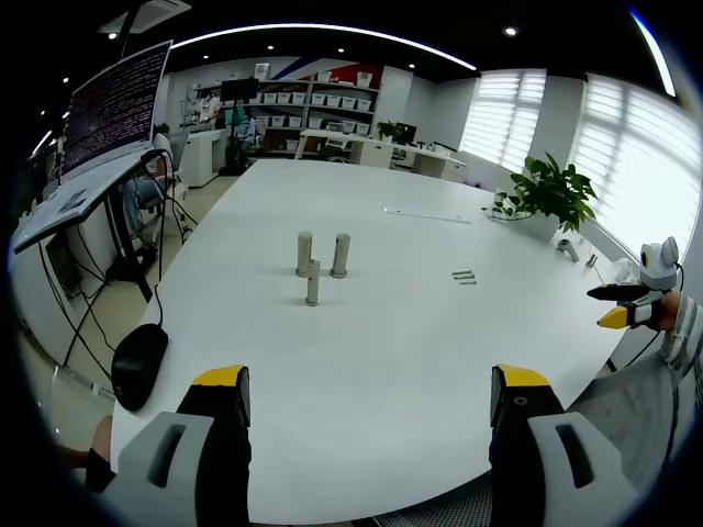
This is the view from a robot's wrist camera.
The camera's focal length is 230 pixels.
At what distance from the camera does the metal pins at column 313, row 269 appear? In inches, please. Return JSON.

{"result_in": 10}

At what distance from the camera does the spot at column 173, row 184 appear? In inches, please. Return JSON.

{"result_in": 50}

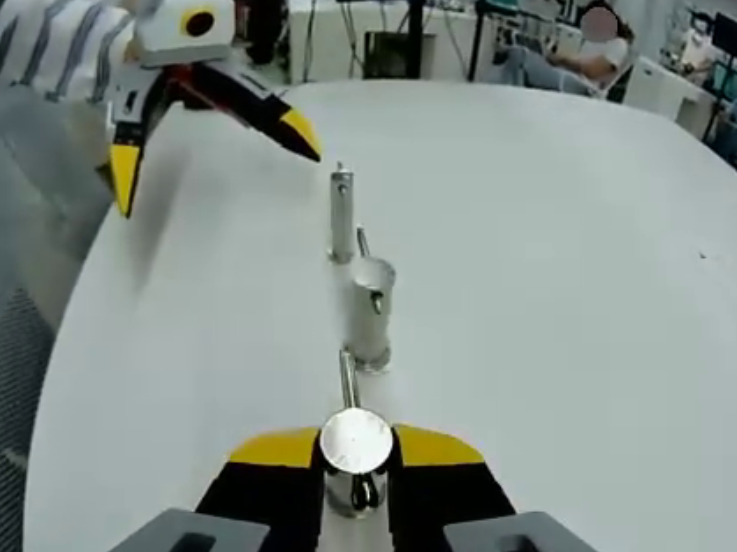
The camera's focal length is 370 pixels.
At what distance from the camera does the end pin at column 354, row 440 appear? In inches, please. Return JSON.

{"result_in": 4}

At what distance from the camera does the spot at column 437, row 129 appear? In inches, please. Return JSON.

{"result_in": 16}

